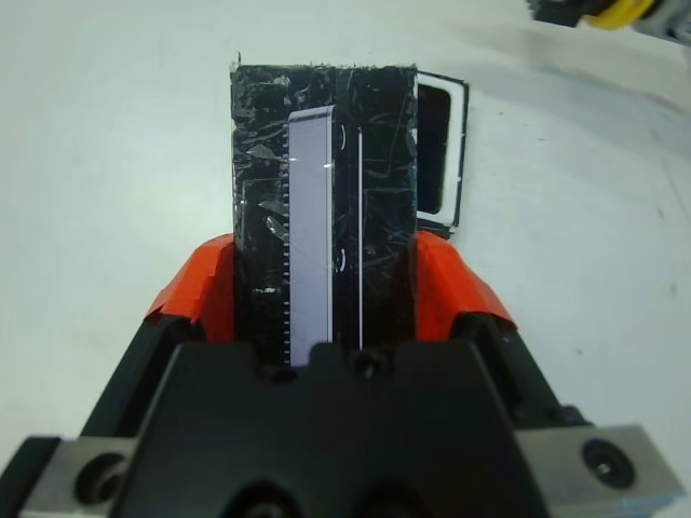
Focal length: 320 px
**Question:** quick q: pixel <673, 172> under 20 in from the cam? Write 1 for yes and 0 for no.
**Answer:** 1

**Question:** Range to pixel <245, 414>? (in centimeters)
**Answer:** Pixel <245, 414> sits about 4.9 cm away.

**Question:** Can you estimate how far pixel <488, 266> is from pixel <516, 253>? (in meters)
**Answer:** About 0.020 m, straight-line.

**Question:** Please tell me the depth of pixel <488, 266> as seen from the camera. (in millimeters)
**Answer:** That's 181 mm.

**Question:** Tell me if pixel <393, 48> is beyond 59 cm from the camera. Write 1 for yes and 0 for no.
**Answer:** 0

